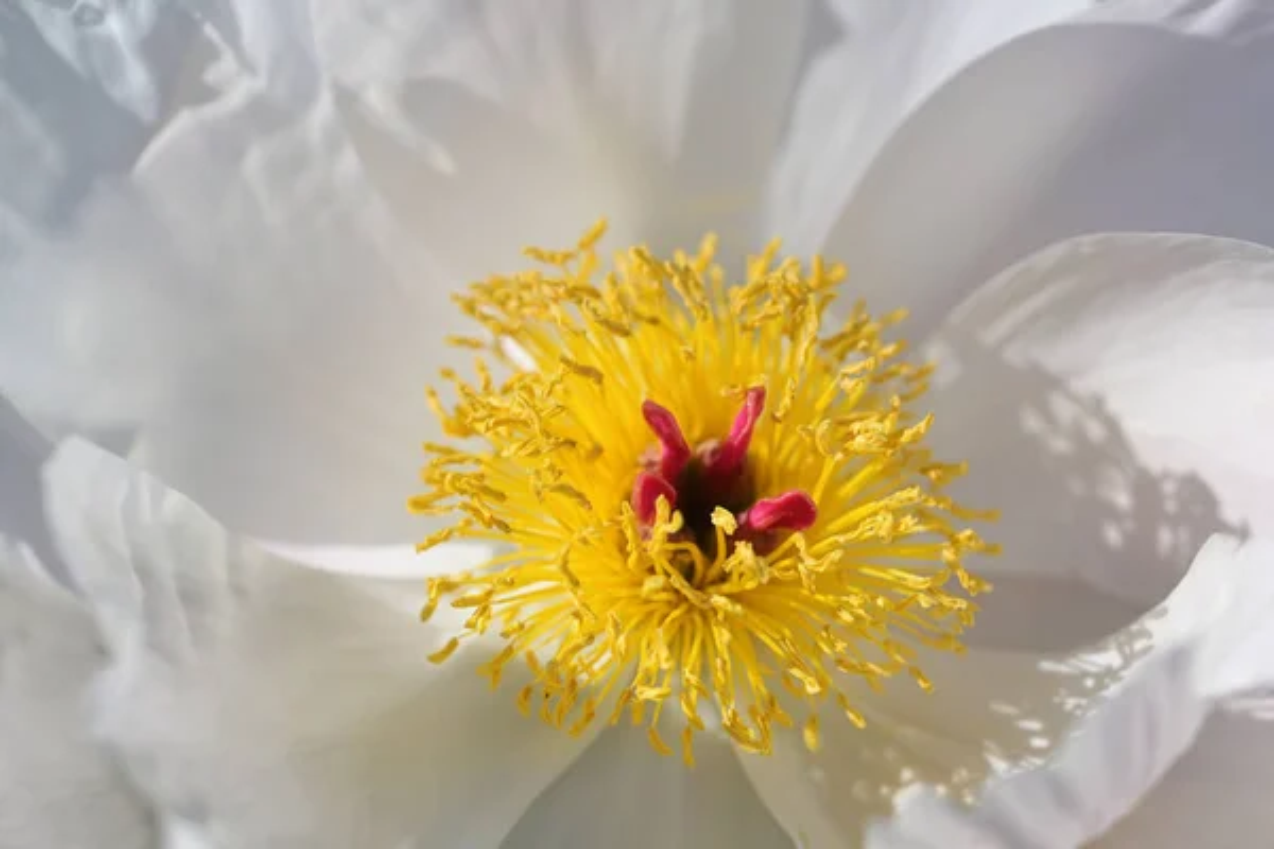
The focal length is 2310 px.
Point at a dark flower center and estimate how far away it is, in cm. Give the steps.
Position in the image: (716, 482)
Opposite edges: (642, 414), (803, 529)
Span in pixels = √((803 - 642)² + (529 - 414)²) = 198 px
Physical span ≈ 1.8 cm
Depth = focal length · physical span / span in pixels = 2310 · 1.8 / 198 = 21.0 cm
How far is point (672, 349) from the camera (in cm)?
21.7
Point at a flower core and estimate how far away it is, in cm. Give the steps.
Position in the image: (695, 493)
Opposite edges: (444, 374), (962, 629)
Span in pixels = √((962 - 444)² + (629 - 374)²) = 577 px
Physical span ≈ 5.3 cm
Depth = focal length · physical span / span in pixels = 2310 · 5.3 / 577 = 21.2 cm
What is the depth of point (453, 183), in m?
0.22
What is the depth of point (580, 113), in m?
0.22
